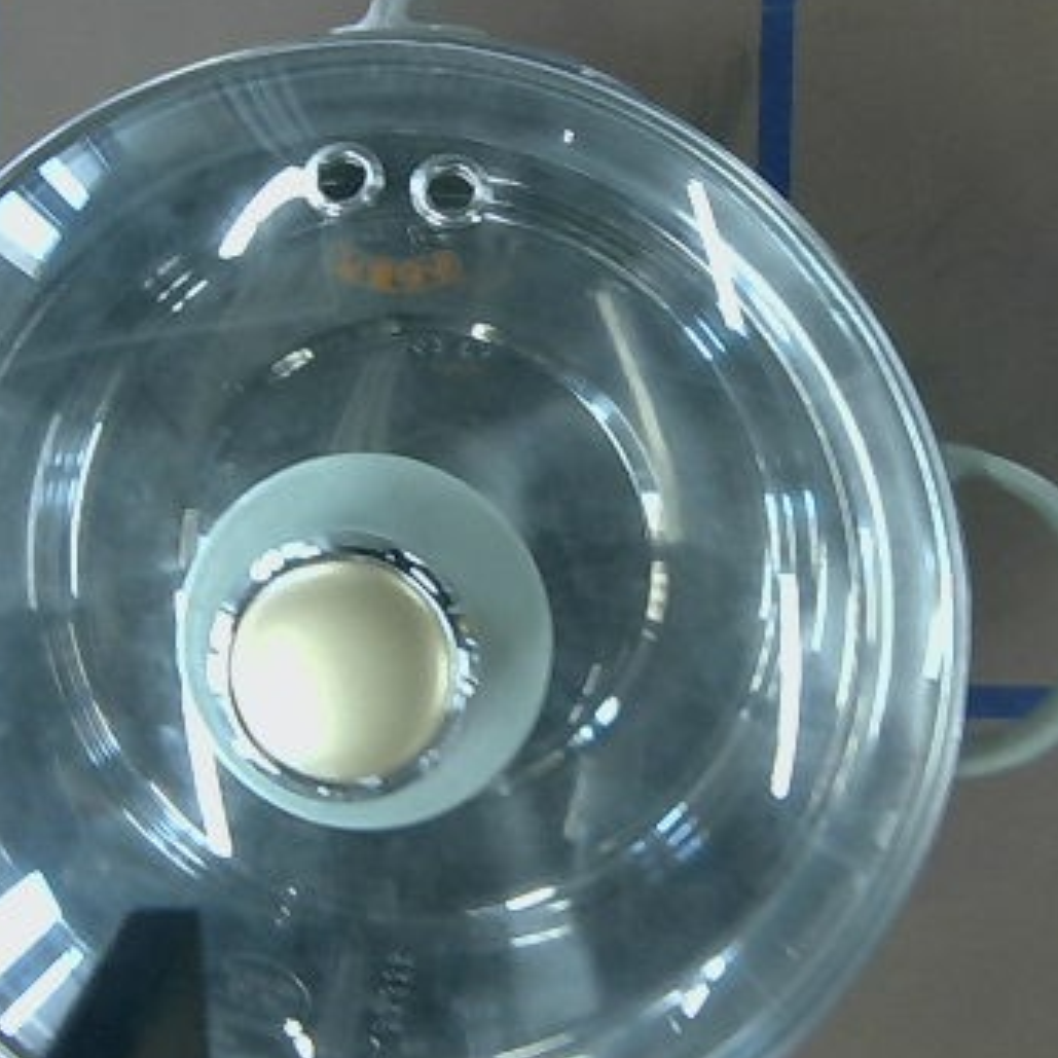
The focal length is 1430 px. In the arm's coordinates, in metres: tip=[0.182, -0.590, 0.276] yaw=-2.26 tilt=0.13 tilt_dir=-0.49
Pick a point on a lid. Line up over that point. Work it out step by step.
Lid: pixel (380, 532)
Spot straight below the gripper: (597, 670)
Error right in the picture ≈ -0.038 m
Error up in the picture ≈ 0.040 m
Picture right, in the arm's axes = (cos(yaw), sin(yaw)) = (cos(-2.26), sin(-2.26)) = (-0.636, -0.772)
Picture up, in the arm's axes = (-sin(yaw), cos(yaw)) = (0.772, -0.636)
Move = error right × picture right + error up × picture up = -0.038 × (-0.636, -0.772) + 0.040 × (0.772, -0.636) = (0.055, 0.004) m
Goal = tip + move = (0.182, -0.590) + (0.055, 0.004) = (0.237, -0.586) m
Length of the move = √(0.055² + 0.004²) = 0.055 m
Lined up already (within 0.02 m)? 0.055 ≥ 0.02, so no
